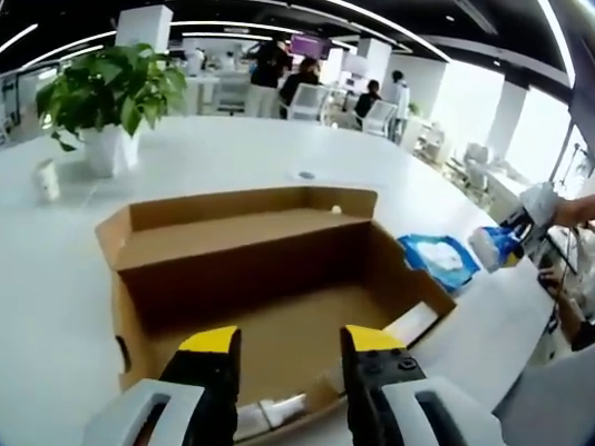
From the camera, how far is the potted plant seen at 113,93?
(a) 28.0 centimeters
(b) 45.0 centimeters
a
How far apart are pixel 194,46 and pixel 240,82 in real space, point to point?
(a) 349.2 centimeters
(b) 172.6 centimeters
a
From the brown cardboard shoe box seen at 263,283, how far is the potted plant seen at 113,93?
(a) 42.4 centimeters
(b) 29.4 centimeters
a
